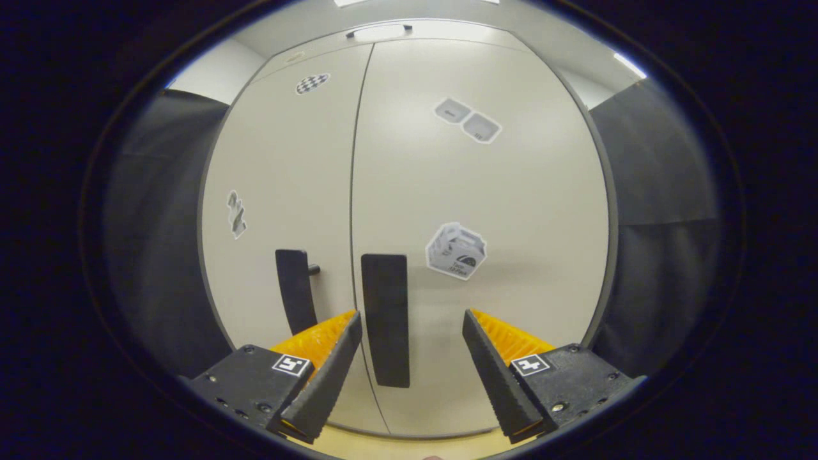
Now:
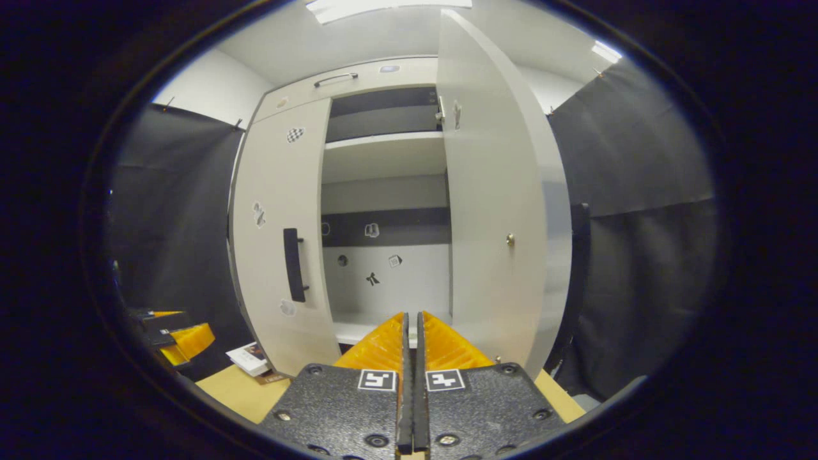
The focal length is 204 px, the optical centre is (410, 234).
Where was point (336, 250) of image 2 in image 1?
hidden
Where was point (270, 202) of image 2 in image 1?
[255, 192]
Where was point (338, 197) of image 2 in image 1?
hidden
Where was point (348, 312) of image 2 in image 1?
hidden
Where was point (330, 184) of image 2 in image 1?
hidden
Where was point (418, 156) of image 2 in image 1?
hidden
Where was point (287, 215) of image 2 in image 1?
[284, 218]
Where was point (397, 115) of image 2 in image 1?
hidden
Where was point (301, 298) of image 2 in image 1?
hidden
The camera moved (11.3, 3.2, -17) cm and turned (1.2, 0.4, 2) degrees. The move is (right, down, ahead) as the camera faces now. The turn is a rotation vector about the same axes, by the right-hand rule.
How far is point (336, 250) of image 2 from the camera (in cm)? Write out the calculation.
Same point in image 1: hidden, so can't triangulate
Estimated depth ≈ 66.5 cm
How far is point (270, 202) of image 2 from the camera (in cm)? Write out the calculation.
Same point in image 1: (255, 192)
Lens distortion: too large to triangulate
Estimated depth ≈ 34.2 cm
